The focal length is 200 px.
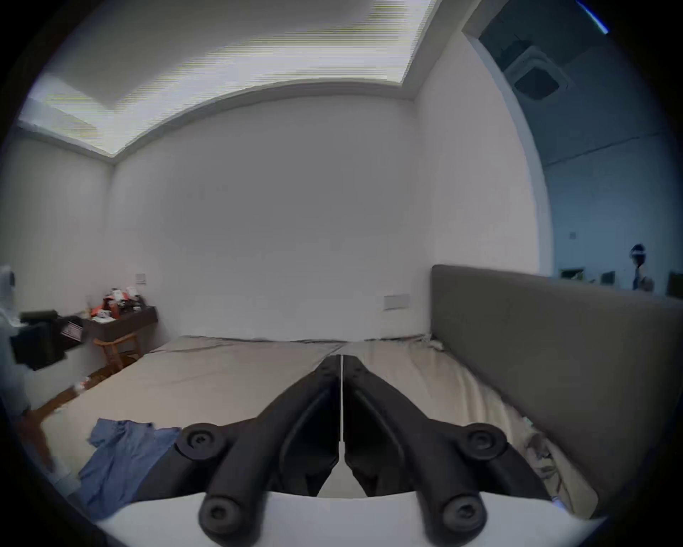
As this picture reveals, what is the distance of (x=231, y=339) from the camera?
1.317 m

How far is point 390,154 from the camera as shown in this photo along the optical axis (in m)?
1.238

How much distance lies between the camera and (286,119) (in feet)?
3.883

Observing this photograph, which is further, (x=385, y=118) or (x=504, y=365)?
(x=385, y=118)

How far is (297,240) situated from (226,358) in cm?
87.1

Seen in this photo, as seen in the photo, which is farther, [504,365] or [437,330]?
[437,330]

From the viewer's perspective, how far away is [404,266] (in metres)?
1.307

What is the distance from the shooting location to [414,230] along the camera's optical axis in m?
1.287

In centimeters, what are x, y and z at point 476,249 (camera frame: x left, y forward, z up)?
(-67.3, 85.6, 12.0)

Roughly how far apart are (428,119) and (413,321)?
1.456 m

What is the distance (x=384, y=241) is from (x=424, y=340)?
710mm

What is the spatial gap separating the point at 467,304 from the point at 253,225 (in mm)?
1353

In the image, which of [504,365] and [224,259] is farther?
[224,259]

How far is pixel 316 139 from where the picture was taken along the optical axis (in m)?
1.210

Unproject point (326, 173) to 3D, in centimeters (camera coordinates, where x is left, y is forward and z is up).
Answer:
(10.2, 123.5, 66.9)

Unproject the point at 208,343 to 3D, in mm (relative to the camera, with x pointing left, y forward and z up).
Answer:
(964, 1217, -502)

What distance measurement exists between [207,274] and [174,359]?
2.117 feet

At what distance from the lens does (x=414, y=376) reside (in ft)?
2.783

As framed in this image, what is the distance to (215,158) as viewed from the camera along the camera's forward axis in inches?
46.46

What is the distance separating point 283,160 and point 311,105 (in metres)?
0.529

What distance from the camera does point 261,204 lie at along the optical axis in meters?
1.236
